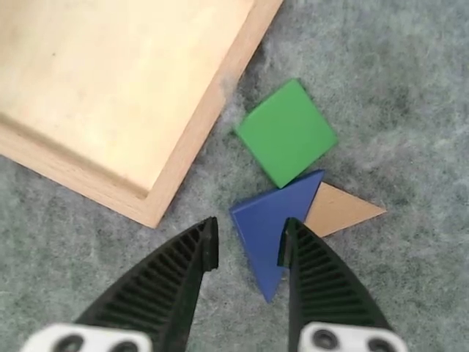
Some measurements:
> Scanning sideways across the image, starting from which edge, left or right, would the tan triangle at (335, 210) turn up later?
left
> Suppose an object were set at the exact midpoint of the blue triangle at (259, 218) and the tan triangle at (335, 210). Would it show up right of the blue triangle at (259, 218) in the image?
yes
